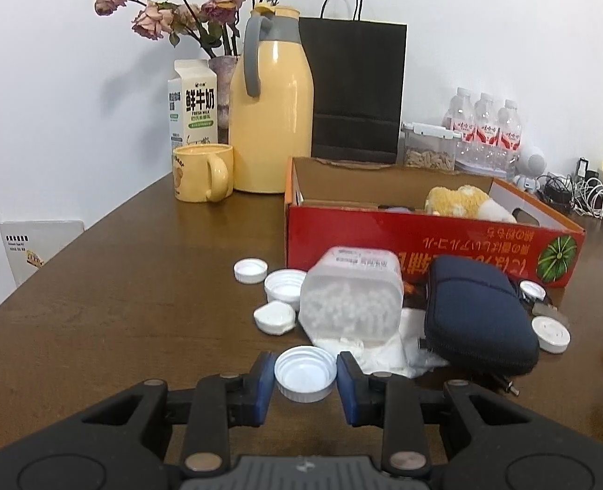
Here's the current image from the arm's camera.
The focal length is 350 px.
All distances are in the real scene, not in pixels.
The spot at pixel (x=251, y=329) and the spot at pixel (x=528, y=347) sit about 18.6 centimetres from each other.
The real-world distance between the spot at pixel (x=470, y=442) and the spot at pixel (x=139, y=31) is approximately 66.7 centimetres.
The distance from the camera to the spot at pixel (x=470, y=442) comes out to 5.9 centimetres.
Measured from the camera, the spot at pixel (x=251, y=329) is 24.8 centimetres away.
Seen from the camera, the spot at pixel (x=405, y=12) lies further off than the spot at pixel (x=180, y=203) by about 12.6 centimetres.
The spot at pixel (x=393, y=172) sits 50.0 centimetres from the camera.
